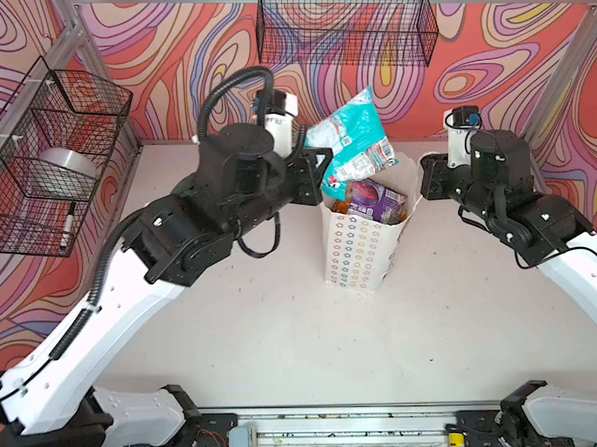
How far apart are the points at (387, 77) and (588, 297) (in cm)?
79.6
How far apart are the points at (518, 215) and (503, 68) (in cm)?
74.4
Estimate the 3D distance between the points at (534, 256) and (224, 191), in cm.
37.6
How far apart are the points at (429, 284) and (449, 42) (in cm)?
60.7
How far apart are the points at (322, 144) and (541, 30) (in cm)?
77.4
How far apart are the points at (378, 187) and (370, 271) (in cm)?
17.8
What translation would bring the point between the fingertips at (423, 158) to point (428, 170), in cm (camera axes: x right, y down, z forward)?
-1.9, 2.4, -9.9
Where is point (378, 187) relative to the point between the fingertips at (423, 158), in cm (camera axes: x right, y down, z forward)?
-6.1, 5.3, 11.9
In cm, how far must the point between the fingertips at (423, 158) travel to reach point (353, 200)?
16.5
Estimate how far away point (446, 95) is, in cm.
117.6
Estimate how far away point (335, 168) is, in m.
0.597
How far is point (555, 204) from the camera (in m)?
0.506
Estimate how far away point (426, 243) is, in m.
1.009
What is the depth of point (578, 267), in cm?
45.9
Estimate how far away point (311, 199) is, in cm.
51.1
